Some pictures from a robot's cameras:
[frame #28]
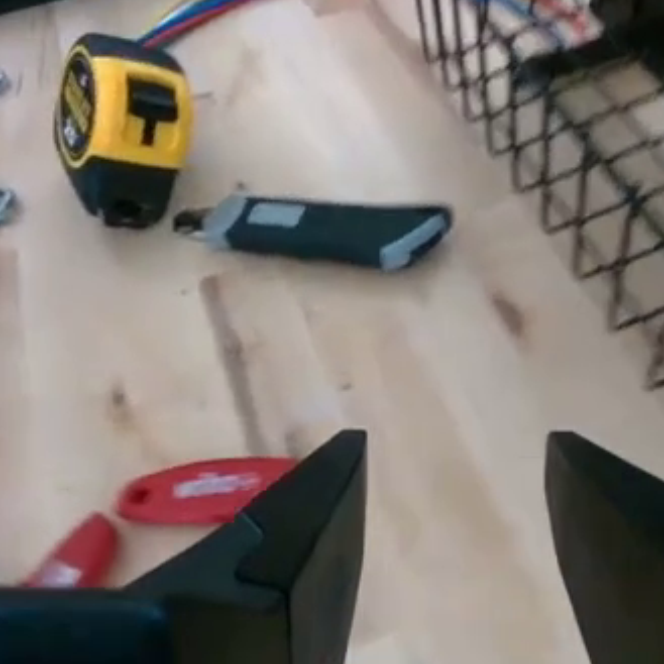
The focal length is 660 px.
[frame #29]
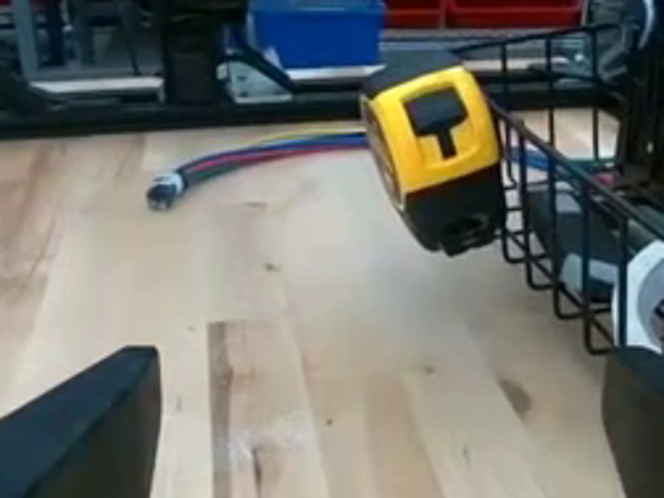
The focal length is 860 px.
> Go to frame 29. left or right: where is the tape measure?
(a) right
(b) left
(a) right
